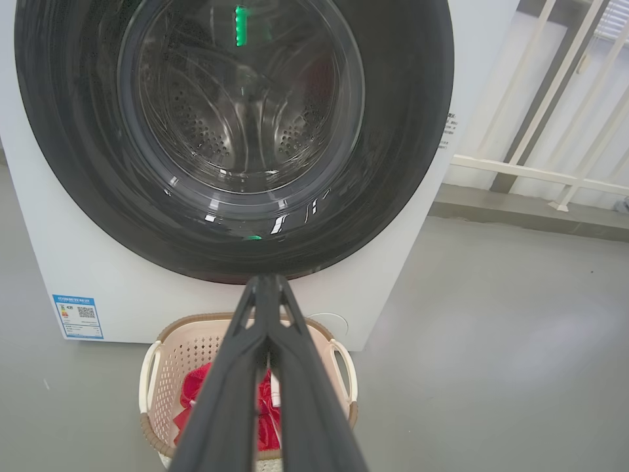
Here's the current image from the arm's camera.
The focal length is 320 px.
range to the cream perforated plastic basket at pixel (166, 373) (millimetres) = 451
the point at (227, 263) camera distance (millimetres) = 480
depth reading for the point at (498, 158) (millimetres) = 1482
